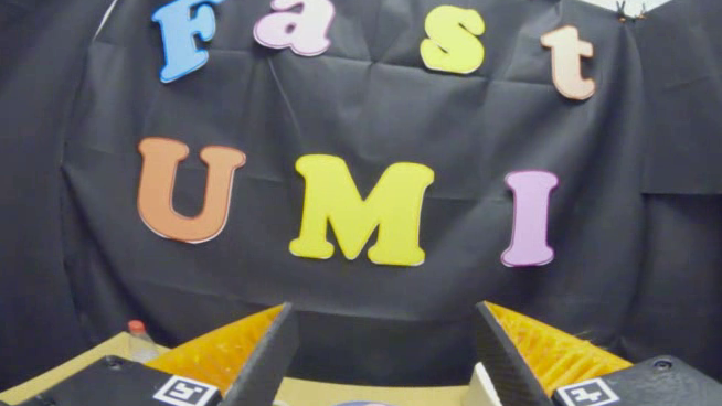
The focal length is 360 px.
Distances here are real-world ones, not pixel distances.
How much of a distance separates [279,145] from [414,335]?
2.169 ft

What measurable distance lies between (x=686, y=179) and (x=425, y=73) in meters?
0.83

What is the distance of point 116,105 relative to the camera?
81.1 cm

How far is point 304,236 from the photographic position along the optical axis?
87.5 cm

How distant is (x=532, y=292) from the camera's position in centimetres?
89.2

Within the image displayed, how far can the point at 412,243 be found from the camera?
0.88 meters

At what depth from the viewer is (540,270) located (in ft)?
2.93

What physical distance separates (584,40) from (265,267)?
1.25 meters

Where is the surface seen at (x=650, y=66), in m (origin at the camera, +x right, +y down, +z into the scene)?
(0.942, -0.473, 0.784)

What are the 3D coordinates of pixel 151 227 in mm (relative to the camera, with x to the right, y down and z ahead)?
(-563, 98, 838)

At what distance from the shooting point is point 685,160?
0.67 metres

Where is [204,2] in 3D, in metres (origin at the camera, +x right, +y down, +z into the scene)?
(-0.505, -0.669, 0.842)

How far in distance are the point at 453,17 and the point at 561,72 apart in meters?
0.39

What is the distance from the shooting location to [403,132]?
88.1cm

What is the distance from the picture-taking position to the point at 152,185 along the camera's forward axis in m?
0.84

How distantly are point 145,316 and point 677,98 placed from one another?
1.71m

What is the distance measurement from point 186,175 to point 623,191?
48.66 inches

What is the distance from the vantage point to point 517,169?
895mm
